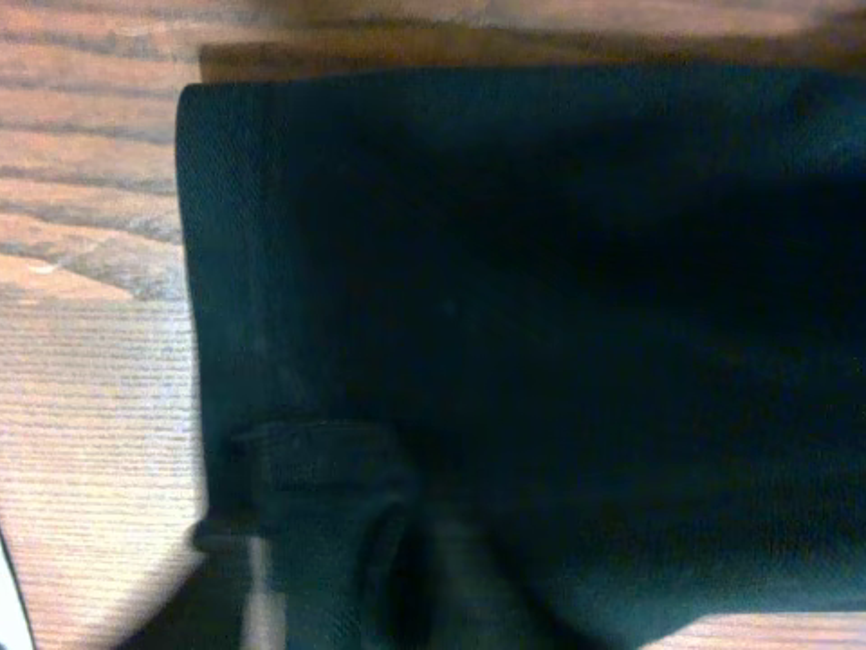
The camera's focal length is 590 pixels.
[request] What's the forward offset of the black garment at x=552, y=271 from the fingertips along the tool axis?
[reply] Along the gripper's pointing direction, the black garment at x=552, y=271 lies ahead of the fingertips by 7.3 cm.
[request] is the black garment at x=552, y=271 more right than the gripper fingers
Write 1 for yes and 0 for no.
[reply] 1
